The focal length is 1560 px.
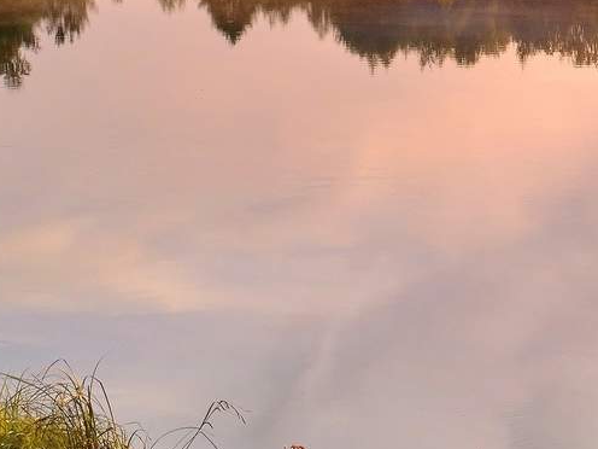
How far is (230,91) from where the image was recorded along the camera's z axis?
15.8 metres

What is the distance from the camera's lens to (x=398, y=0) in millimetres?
24900

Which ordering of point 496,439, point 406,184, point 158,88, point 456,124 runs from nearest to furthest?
point 496,439
point 406,184
point 456,124
point 158,88

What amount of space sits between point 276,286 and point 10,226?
2.26 m

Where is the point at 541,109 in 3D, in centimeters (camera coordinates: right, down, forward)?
(218, -103, 1396)

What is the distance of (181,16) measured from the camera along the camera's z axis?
2364 cm

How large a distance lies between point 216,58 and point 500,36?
3.72m

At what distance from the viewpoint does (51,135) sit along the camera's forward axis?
1317 centimetres

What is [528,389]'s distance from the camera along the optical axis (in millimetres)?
6675

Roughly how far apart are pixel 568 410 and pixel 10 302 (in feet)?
10.0

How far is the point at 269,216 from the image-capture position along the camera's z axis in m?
9.90

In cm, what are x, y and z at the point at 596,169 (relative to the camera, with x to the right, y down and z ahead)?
(212, -39, 1113)

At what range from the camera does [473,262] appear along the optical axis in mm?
8656

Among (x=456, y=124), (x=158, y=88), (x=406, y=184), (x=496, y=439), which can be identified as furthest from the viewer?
(x=158, y=88)

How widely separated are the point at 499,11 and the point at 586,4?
6.11 ft

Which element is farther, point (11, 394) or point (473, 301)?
point (473, 301)

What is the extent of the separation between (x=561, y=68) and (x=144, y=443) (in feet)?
38.1

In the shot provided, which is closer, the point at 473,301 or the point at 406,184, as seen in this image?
the point at 473,301

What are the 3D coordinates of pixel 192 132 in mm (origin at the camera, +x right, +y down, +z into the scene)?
(-909, -787, 13309)

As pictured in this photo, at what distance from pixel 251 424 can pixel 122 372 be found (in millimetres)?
860

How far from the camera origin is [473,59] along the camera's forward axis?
57.3ft

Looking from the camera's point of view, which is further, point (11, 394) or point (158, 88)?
point (158, 88)

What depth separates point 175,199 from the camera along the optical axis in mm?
10449
